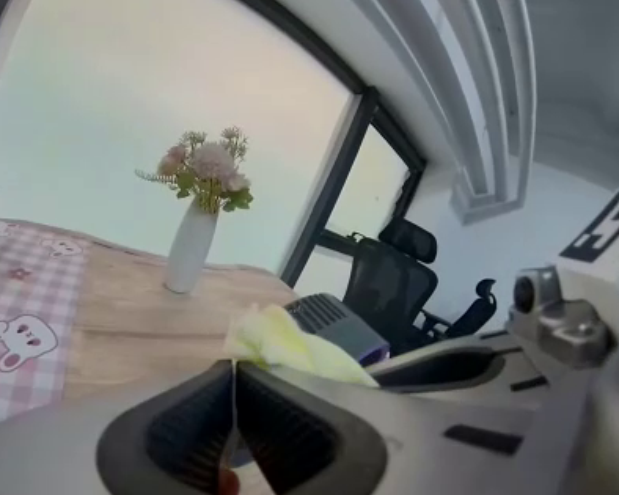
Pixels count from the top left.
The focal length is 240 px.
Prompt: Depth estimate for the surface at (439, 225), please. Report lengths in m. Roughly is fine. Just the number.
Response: 1.9

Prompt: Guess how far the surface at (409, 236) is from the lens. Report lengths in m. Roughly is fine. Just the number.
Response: 1.4

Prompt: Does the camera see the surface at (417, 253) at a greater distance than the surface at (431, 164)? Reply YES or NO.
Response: NO.

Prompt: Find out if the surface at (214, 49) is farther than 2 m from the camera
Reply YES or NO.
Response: NO.

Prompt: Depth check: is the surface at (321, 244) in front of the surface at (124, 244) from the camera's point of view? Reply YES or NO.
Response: NO.

